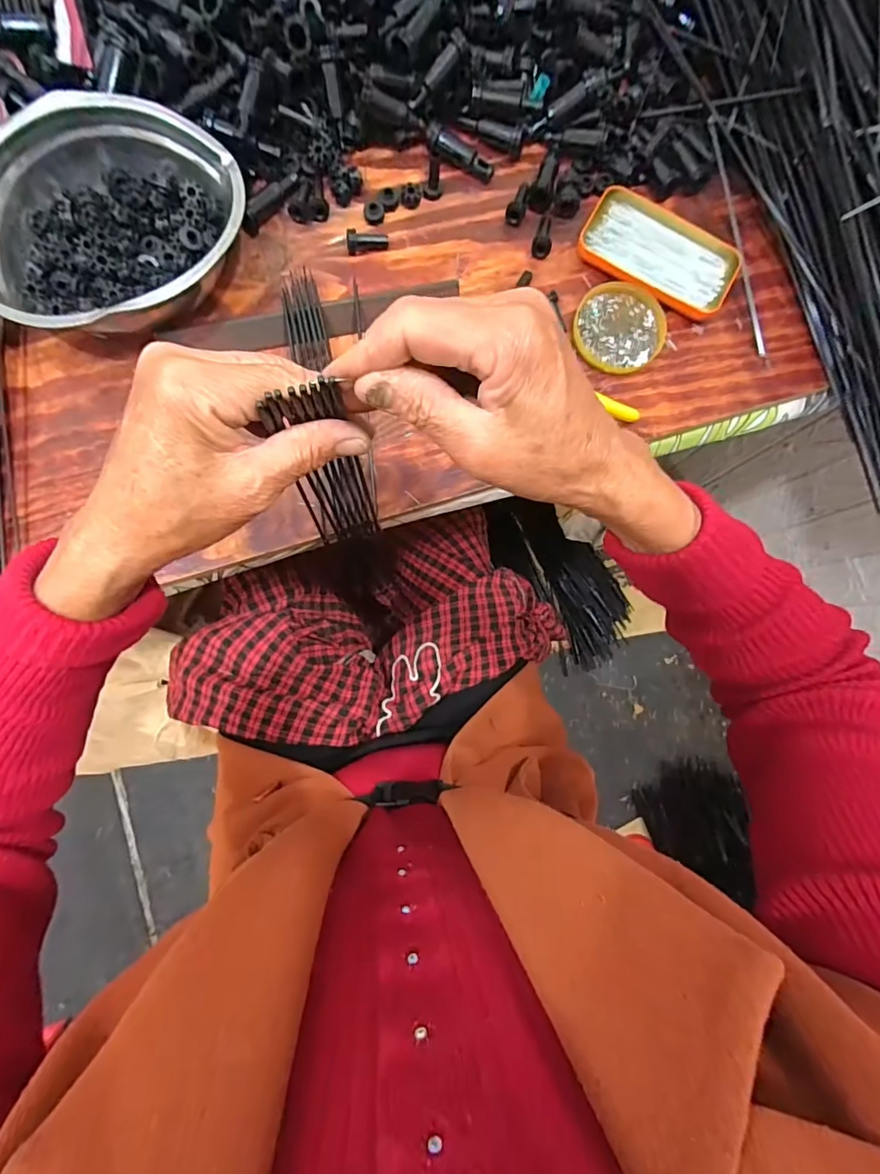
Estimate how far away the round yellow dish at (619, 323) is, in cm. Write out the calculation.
Endpoints: (571, 328), (667, 328)
Physical size ≈ 8.8 cm
Size in pixels = 667 − 571 = 96 px
Focal length ≈ 500 px
Distance = focal length × physical size ÷ size in pixels = 500 × 8.8 ÷ 96 = 45.8 cm
